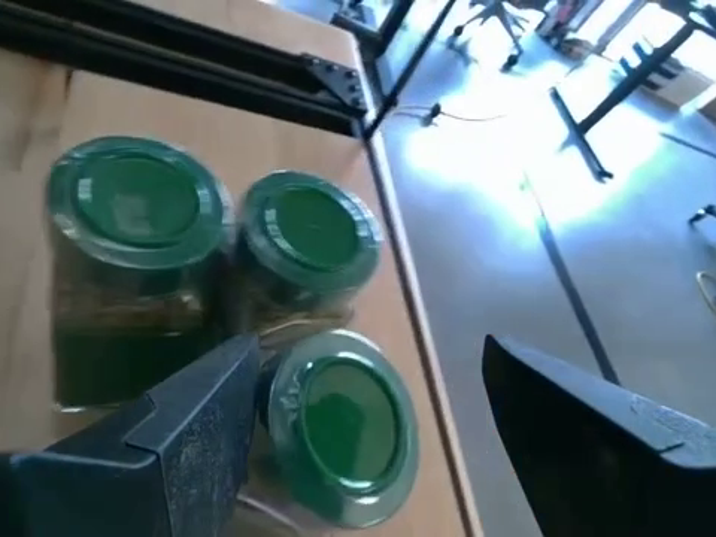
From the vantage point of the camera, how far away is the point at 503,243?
186.6 cm

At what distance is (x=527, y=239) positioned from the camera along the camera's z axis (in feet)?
6.419

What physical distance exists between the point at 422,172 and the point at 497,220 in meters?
0.350

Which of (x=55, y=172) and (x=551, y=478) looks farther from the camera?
(x=55, y=172)

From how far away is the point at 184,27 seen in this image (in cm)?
38.2

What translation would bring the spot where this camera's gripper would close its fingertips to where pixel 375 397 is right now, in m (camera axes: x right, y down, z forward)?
(0.001, 0.014, 0.012)

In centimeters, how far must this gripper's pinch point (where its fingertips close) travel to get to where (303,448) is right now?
2.6

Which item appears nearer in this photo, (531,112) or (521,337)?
(521,337)

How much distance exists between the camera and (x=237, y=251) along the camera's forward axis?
13.4 cm

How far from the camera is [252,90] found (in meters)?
0.378

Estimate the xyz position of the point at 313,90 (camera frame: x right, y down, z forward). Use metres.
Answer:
(-0.040, -0.157, 0.424)

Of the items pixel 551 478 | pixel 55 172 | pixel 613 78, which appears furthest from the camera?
pixel 613 78

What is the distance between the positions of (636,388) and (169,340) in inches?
76.74

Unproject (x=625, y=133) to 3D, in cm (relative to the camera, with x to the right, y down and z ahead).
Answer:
(165.4, -83.9, 309.0)

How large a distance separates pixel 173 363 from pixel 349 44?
1.487ft

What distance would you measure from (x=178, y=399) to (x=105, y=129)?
0.784 feet

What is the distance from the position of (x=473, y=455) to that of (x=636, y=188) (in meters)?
2.037

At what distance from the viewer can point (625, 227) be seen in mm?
2387

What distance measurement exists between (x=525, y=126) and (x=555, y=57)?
3.749 ft

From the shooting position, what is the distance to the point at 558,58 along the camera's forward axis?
334.4 cm

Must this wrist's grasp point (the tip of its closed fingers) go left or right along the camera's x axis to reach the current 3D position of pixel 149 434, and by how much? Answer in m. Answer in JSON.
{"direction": "left", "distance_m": 0.030}

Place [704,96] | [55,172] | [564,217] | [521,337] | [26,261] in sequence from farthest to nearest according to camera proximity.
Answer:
1. [704,96]
2. [564,217]
3. [521,337]
4. [26,261]
5. [55,172]

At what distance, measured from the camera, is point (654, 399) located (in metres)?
1.766

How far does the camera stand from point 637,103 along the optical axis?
11.494ft

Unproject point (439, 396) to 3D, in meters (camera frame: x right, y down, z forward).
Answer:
(0.048, 0.077, 0.295)

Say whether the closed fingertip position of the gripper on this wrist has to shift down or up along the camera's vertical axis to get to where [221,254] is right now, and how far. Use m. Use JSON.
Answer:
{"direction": "up", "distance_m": 0.022}

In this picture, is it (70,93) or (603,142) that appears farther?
(603,142)
